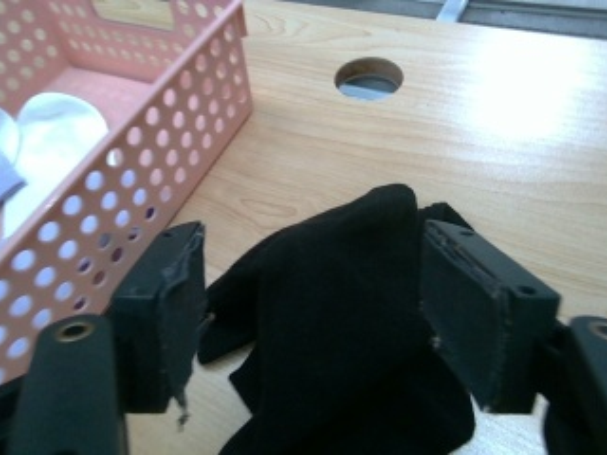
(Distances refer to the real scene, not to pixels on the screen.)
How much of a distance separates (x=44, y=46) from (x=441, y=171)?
32.9 cm

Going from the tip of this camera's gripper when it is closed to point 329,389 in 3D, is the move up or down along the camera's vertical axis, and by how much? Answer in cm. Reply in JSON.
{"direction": "down", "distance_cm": 6.3}

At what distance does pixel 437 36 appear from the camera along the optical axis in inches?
12.80

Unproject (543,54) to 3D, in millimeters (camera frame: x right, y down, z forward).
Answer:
(170, -123, 302)

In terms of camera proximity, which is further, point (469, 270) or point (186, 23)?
point (186, 23)

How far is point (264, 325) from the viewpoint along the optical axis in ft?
0.646

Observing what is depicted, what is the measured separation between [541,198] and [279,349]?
0.168 meters

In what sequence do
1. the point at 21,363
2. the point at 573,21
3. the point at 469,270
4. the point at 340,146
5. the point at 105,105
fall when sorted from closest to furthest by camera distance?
the point at 469,270 → the point at 21,363 → the point at 340,146 → the point at 105,105 → the point at 573,21

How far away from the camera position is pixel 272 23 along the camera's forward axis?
0.360 m

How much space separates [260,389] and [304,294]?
48mm

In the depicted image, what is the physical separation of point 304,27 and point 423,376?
29.6 cm

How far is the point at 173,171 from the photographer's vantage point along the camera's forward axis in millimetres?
233

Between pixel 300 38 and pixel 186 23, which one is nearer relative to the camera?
pixel 186 23

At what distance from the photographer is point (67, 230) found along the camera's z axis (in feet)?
0.580

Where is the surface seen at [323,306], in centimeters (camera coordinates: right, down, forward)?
(0.9, 3.7, 19.7)

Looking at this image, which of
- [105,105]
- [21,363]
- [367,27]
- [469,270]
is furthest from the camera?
[367,27]

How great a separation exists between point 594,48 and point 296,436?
322 mm

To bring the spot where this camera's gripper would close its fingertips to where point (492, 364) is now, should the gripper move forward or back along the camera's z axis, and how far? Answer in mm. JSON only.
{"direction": "back", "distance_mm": 39}

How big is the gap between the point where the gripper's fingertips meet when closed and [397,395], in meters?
0.094

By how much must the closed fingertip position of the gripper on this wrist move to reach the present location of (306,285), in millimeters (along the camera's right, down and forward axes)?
(-1, 22, 89)

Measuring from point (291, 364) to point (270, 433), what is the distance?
29 mm

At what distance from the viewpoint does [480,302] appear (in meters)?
0.077

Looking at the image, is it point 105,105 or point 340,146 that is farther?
point 105,105

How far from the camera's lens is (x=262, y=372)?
0.188 metres

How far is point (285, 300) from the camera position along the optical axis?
200mm

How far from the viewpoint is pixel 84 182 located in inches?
6.93

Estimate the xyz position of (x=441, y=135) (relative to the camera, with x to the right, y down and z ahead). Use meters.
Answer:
(0.088, -0.059, 0.269)
